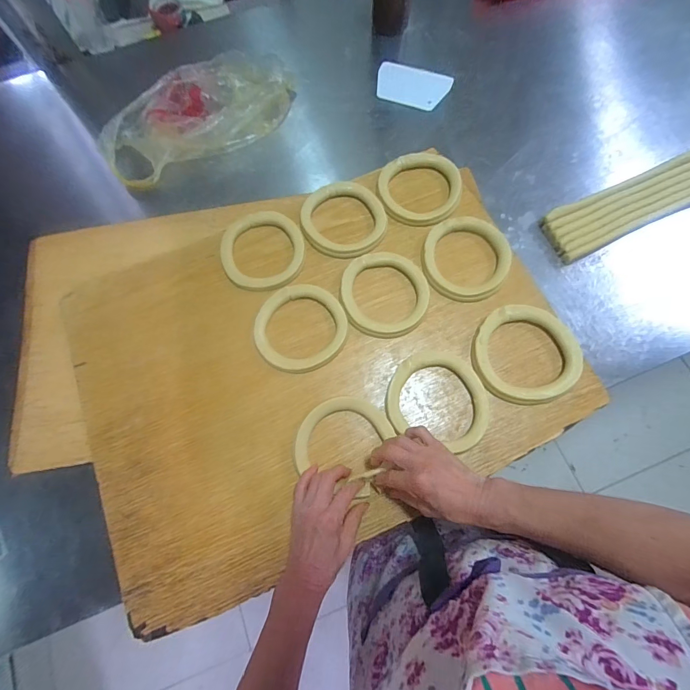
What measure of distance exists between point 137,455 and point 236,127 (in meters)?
0.609

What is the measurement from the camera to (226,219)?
624 millimetres

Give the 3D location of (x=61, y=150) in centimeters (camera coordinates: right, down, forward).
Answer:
(-69.3, -47.5, 85.2)

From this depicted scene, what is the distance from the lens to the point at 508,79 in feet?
2.448

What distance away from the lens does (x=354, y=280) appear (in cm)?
57.8

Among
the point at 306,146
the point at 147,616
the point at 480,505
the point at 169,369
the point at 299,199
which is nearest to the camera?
the point at 480,505

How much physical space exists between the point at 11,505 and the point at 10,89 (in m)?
0.874

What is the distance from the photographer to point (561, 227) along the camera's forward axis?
0.586 m

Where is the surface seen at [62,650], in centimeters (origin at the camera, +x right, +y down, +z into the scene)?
(-95.8, 103.5, 118.2)

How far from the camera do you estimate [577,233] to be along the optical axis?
0.584 metres

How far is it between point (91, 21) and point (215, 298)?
3.652 feet

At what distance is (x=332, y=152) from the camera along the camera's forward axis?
70.0cm

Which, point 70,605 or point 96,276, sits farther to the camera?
point 96,276

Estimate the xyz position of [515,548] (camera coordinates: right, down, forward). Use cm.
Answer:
(18.5, 22.0, 37.9)

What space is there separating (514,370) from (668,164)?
1.690 ft

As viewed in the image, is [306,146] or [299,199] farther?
[306,146]

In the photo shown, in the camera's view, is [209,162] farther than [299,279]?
Yes

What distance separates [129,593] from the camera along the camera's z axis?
17.67 inches

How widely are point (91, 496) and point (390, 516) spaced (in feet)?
1.409

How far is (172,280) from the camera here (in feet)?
1.944

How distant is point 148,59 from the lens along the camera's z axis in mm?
1011

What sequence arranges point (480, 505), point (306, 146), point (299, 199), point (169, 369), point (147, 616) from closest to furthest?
point (480, 505)
point (147, 616)
point (169, 369)
point (299, 199)
point (306, 146)

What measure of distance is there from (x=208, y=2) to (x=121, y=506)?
4.779 feet
